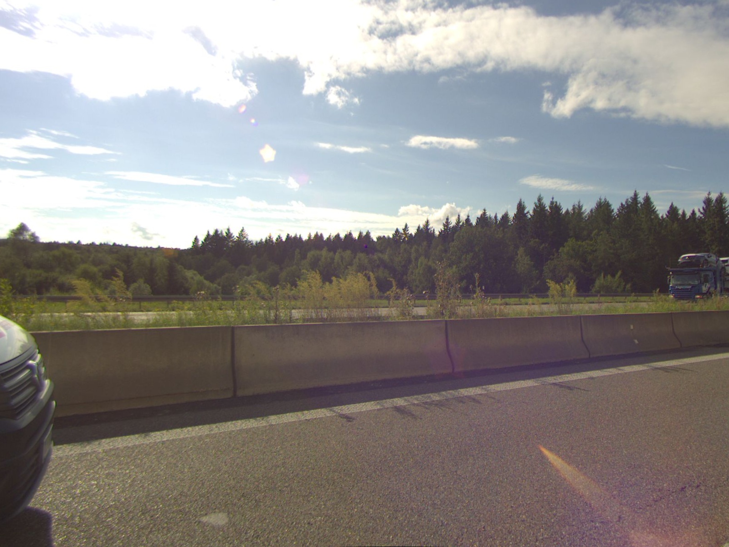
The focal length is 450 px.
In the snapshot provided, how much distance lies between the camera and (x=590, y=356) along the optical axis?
8698 mm

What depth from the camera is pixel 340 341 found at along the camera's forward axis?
22.0 ft

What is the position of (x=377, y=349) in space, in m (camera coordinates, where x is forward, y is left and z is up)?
(6.99, -0.20, -1.13)

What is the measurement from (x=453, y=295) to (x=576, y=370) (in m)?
2.54

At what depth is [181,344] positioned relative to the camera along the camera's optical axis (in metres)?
5.75

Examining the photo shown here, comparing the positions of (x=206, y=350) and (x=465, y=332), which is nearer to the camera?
(x=206, y=350)

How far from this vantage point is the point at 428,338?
7411 mm

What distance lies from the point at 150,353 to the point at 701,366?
8792 mm

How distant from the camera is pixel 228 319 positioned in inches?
271

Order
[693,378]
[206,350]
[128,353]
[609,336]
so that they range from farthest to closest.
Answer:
[609,336] → [693,378] → [206,350] → [128,353]

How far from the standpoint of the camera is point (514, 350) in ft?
26.7

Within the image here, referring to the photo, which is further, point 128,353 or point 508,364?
point 508,364

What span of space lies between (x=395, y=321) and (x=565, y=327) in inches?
160

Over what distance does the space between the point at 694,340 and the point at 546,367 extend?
21.1ft

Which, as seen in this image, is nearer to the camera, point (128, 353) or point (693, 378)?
point (128, 353)

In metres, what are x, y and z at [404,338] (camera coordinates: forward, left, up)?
(7.26, -0.66, -1.02)

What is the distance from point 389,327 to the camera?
7.12m

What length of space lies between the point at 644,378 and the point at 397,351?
12.6 ft

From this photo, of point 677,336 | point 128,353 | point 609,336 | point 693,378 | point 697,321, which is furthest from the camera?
point 697,321

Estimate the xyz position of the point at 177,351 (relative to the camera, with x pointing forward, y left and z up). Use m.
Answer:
(5.72, 2.30, -0.92)

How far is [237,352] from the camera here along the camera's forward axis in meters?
6.04

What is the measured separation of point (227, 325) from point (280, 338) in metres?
0.74

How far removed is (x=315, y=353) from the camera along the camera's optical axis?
653 cm
